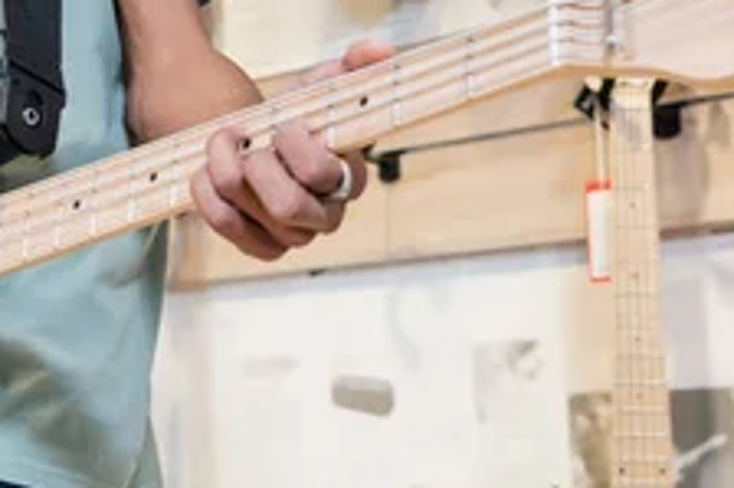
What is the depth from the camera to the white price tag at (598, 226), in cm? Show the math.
Edge pixels: (599, 180), (598, 284)
Real size across the line of sight ~ 10.4 cm
Size in pixels = sqrt((599 - 598)**2 + (284 - 180)**2) = 104 px
Focal length ~ 1640 px
Depth = focal length * real size / size in pixels = 1640 * 10.4 / 104 = 164.0 cm
